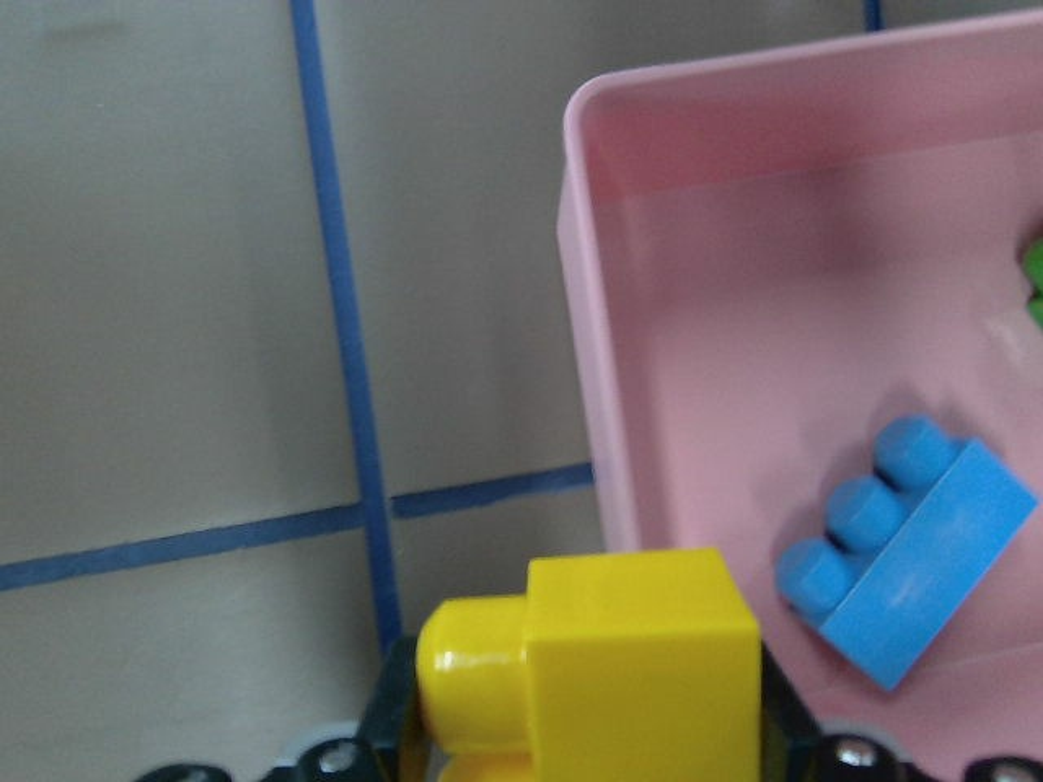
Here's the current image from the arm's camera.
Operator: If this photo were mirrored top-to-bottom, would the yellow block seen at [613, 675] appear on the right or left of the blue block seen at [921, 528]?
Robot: left
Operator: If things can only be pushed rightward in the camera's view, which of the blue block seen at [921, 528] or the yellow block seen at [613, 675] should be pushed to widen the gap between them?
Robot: the blue block
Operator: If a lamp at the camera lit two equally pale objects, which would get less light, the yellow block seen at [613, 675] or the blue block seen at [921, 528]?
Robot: the blue block
